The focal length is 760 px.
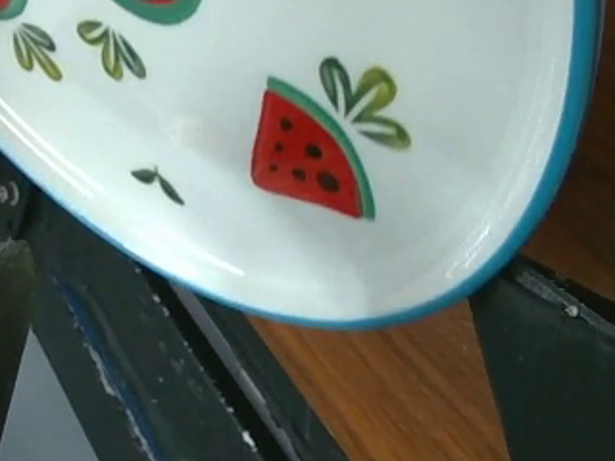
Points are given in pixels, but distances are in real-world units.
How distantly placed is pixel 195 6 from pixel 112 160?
77mm

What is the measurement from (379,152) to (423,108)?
0.060 ft

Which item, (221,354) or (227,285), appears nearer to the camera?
(227,285)

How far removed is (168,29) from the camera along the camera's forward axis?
0.162m

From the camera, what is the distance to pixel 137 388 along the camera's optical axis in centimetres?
35.8

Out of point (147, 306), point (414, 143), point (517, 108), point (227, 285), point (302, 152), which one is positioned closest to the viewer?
point (517, 108)

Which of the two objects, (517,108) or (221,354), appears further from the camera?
(221,354)

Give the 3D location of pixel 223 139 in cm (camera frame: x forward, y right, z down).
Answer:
(17.9, -2.0, -2.2)

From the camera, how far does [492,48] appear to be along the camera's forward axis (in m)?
0.108

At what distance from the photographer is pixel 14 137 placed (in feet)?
0.755

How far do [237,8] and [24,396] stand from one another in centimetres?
37.6

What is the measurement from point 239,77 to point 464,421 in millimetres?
128

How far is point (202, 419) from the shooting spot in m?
0.323

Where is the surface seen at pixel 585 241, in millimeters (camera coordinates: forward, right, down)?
(194, 69, 2)

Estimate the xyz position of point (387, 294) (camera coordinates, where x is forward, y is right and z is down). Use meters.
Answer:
(0.165, 0.017, 0.013)

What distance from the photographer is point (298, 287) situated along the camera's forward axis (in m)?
0.189

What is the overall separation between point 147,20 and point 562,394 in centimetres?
11.3

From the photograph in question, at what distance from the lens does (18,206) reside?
0.412 metres

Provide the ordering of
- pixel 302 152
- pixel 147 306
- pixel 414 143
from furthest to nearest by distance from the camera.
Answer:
pixel 147 306
pixel 302 152
pixel 414 143

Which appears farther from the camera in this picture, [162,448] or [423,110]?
[162,448]

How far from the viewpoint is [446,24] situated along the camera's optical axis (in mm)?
112

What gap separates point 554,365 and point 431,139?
43 mm

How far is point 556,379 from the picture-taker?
111 millimetres
